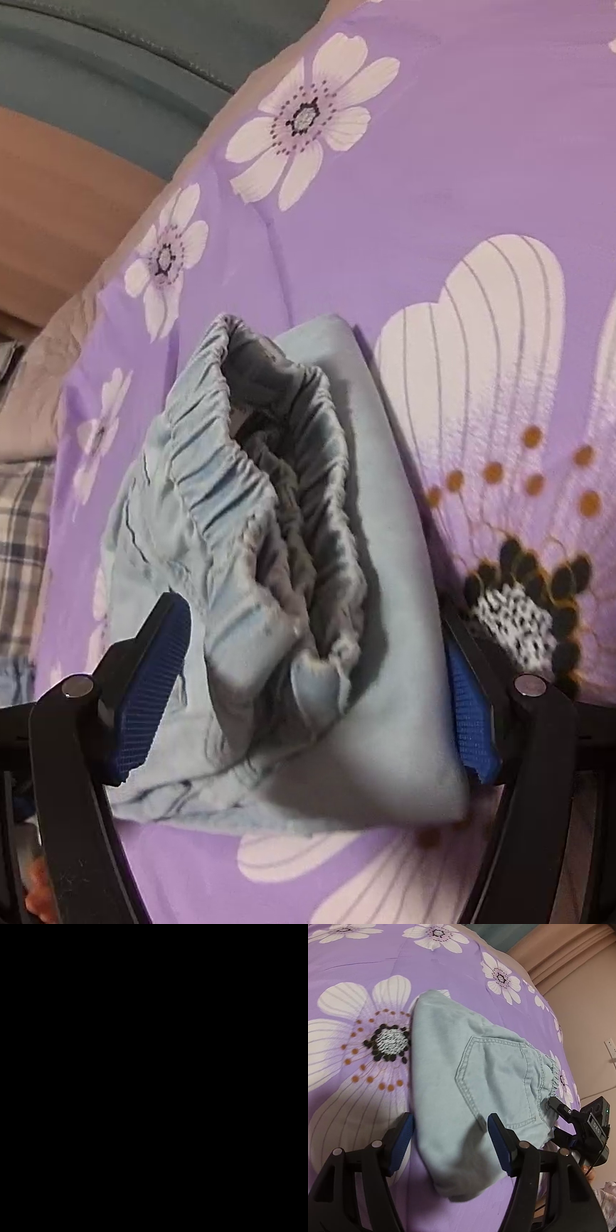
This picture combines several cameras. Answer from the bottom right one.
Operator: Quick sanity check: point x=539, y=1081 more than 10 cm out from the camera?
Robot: Yes
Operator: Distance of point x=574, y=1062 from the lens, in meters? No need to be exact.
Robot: 0.99 m
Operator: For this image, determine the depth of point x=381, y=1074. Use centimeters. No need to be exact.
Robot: 11 cm
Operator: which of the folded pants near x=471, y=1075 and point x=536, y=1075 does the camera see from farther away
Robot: Point x=536, y=1075
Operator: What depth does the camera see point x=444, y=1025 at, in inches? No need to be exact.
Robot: 5 in
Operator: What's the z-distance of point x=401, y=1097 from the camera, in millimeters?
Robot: 109 mm
